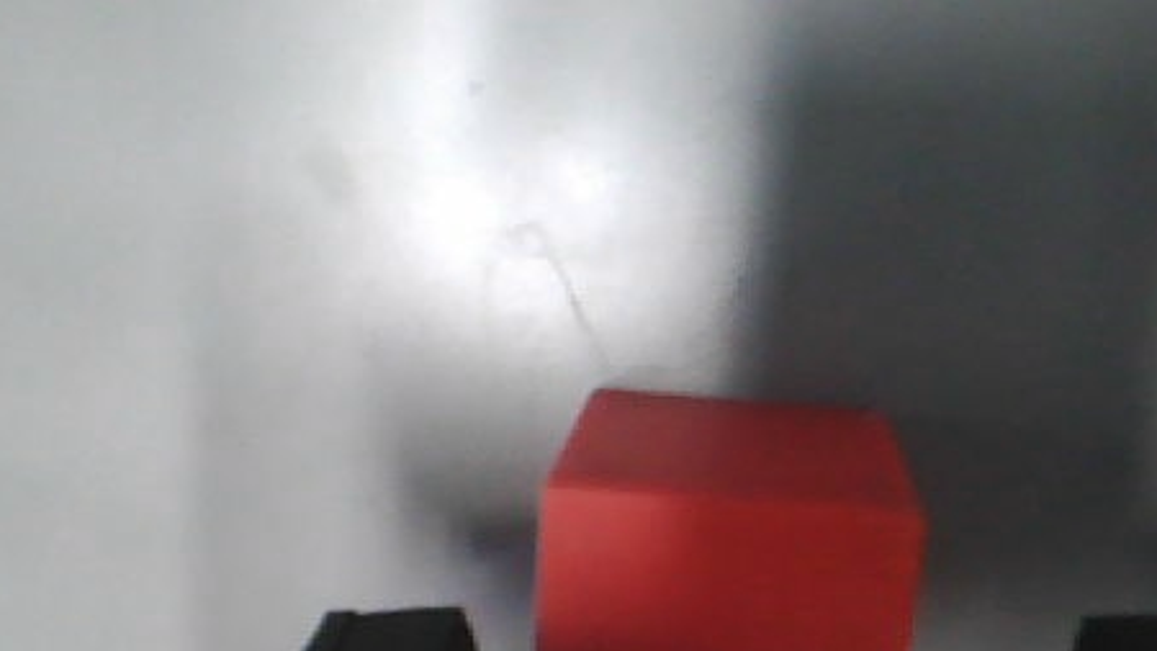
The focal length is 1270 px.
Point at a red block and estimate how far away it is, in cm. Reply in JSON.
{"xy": [728, 569], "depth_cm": 11.4}
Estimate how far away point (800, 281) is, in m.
0.147
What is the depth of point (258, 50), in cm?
14.3
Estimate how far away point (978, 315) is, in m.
0.147
